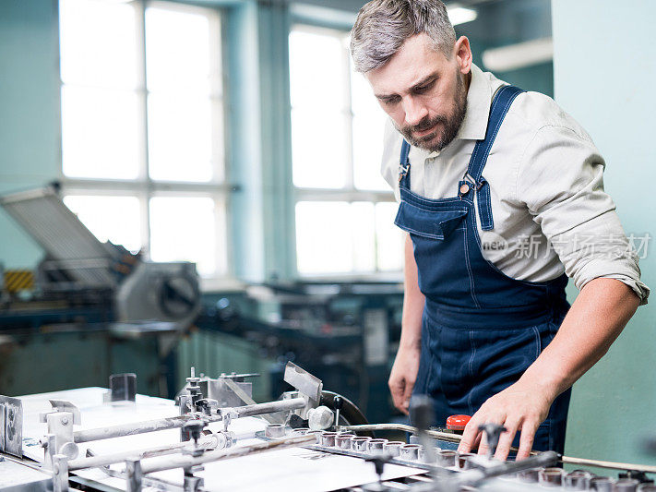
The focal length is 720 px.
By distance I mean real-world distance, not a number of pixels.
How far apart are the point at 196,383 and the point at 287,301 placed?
3.70m

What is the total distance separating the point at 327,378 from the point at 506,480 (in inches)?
151

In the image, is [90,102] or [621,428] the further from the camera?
[90,102]

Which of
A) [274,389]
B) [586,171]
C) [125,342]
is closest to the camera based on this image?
[586,171]

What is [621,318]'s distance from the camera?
3.63 ft

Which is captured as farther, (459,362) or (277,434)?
(459,362)

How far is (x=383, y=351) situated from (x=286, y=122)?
2697 mm

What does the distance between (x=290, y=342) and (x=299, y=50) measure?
130 inches

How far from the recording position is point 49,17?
535 centimetres

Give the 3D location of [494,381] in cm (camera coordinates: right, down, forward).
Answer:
(31, 25, 132)

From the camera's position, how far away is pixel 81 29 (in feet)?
18.4

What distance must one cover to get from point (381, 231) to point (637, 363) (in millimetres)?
5602

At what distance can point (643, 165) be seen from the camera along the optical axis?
1578mm

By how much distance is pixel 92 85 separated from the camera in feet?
18.4

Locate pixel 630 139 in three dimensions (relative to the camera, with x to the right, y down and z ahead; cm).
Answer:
(67, -24, 160)

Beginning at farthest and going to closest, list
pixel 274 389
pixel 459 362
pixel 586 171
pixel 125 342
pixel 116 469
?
pixel 274 389
pixel 125 342
pixel 459 362
pixel 586 171
pixel 116 469

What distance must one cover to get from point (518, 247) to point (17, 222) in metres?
3.74

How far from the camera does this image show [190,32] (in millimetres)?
6270

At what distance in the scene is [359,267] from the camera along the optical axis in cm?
710

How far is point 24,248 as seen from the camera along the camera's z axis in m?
5.14

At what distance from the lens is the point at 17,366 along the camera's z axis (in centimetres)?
360

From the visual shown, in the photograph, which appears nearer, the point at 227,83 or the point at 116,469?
the point at 116,469

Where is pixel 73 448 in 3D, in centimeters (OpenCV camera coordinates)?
(-33, 26, 93)
